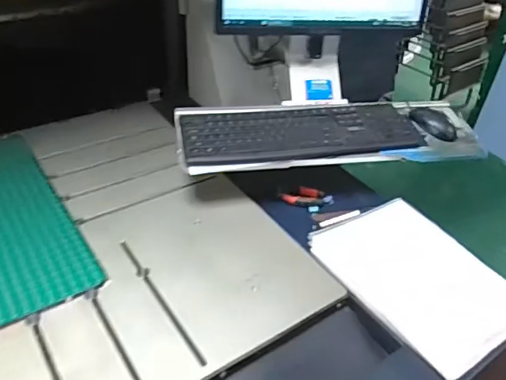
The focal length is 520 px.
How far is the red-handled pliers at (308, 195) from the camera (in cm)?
99.8
